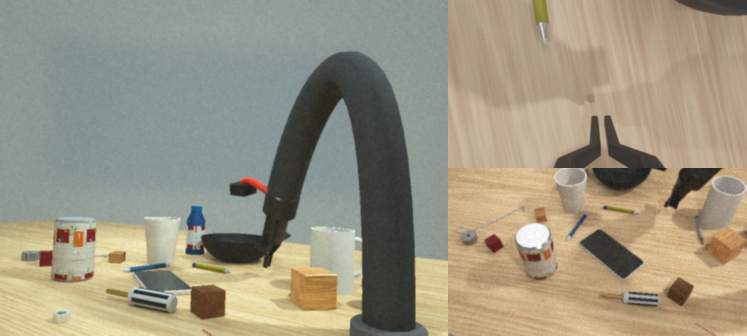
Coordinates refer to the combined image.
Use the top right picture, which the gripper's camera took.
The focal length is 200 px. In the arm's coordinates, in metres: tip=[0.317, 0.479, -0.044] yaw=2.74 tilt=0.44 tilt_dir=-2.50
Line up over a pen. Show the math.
Pen: pixel (539, 1)
Spot straight below the gripper: (592, 115)
Offset right in the picture ≈ -0.043 m
Offset up in the picture ≈ 0.090 m
Picture right, in the arm's axes = (cos(yaw), sin(yaw)) = (cos(2.74), sin(2.74)) = (-0.920, 0.391)
Picture up, in the arm's axes = (-sin(yaw), cos(yaw)) = (-0.391, -0.920)
Move = offset right × picture right + offset up × picture up = -0.043 × (-0.920, 0.391) + 0.090 × (-0.391, -0.920) = (0.004, -0.100) m
Goal = tip + move = (0.317, 0.479) + (0.004, -0.100) = (0.321, 0.379) m
Length of the move = √(0.004² + (-0.100)²) = 0.100 m
Lined up before moving (within 0.02 m)? 0.100 ≥ 0.02, so no
